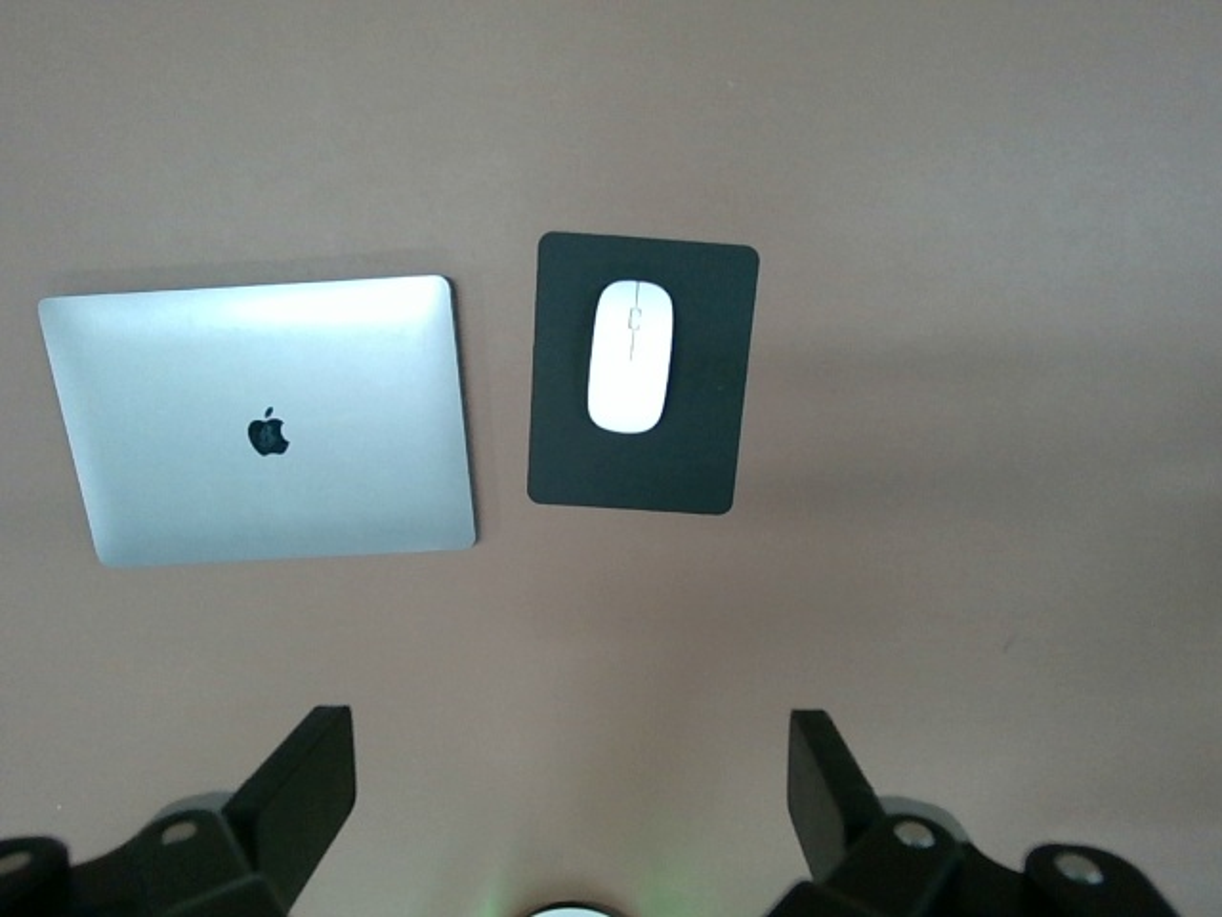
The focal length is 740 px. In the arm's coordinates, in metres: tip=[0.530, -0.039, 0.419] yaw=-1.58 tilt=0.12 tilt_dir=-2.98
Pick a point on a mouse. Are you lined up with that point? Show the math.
Mouse: at (634, 319)
Spot straight below the gripper: (591, 432)
Gap right in the image ≈ 0.033 m
Gap up in the image ≈ 0.086 m
Image right, in the arm's axes = (cos(yaw), sin(yaw)) = (cos(-1.58), sin(-1.58)) = (-0.009, -1.000)
Image up, in the arm's axes = (-sin(yaw), cos(yaw)) = (1.000, -0.009)
Move = gap right × image right + gap up × image up = 0.033 × (-0.009, -1.000) + 0.086 × (1.000, -0.009) = (0.086, -0.034) m
Target = tip + move = (0.530, -0.039) + (0.086, -0.034) = (0.616, -0.073) m
Distance to move = √(0.086² + (-0.034)²) = 0.092 m
Lined up (within 0.02 m)? 0.092 ≥ 0.02, so no
